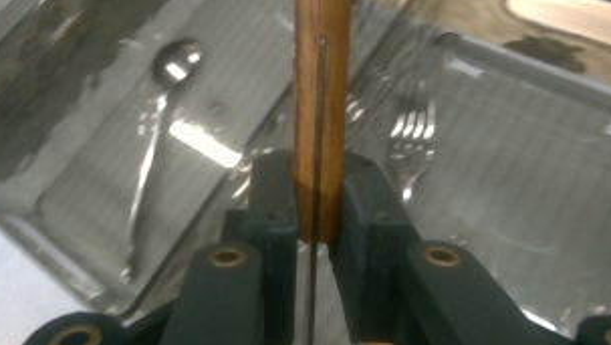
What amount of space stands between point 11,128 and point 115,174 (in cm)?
7.9

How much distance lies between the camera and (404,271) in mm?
73

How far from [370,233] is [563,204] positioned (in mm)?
218

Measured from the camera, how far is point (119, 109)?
1.027 feet

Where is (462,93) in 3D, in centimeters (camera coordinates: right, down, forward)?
(9.9, -5.0, 28.4)

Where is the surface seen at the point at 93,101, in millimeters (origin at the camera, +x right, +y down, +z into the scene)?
(-158, -53, 312)

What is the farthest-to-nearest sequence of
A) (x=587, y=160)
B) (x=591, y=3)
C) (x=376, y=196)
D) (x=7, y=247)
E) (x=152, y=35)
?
1. (x=152, y=35)
2. (x=7, y=247)
3. (x=587, y=160)
4. (x=591, y=3)
5. (x=376, y=196)

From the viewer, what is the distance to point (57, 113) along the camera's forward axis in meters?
0.306

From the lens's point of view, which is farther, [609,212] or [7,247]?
[7,247]

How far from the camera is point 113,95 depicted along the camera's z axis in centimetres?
31.6

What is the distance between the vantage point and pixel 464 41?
0.298 metres

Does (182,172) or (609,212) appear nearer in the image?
(609,212)

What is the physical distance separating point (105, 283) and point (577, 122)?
300 millimetres

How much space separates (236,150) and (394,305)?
0.728 feet

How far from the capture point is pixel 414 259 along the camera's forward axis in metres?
0.071

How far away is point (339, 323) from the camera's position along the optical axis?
237mm

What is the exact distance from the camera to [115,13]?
12.56 inches
